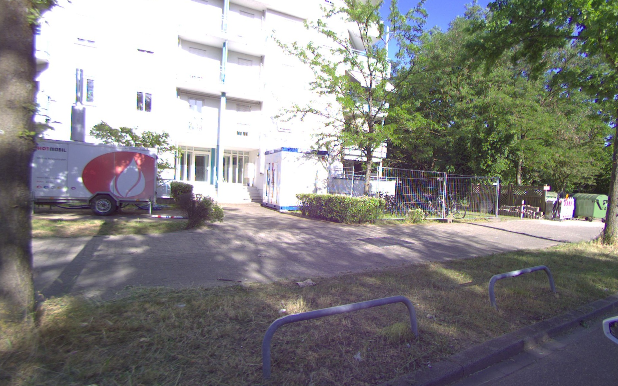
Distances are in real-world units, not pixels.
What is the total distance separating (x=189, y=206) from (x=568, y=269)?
8.43m

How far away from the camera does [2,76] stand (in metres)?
2.31

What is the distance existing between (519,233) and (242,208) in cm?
1100

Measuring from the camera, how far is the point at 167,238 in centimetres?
663

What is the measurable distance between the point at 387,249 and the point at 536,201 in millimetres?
14908

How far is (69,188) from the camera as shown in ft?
30.2

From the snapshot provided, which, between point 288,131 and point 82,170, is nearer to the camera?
point 82,170

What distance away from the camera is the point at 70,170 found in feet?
30.1

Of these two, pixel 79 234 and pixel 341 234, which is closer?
pixel 79 234

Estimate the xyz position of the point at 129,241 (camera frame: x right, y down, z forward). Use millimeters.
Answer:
(-3579, 878, 6235)

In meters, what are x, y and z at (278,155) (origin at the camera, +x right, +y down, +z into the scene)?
(-1.53, -1.83, 15.03)

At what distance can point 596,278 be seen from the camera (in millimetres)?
5529

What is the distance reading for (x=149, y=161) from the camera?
10.1m

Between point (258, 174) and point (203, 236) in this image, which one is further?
point (258, 174)

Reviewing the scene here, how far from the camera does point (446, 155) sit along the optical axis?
24953 mm

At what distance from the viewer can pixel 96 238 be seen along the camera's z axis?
6287 millimetres

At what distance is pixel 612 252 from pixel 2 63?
37.6 ft

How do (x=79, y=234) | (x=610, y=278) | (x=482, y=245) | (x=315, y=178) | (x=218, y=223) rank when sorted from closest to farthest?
(x=610, y=278), (x=79, y=234), (x=482, y=245), (x=218, y=223), (x=315, y=178)

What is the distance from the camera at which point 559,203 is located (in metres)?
16.5

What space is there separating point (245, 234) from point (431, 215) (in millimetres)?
8578

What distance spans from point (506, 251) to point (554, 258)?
887mm

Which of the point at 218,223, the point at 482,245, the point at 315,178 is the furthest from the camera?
the point at 315,178

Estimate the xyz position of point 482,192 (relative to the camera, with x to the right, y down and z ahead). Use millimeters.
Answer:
(10958, -202, 20332)
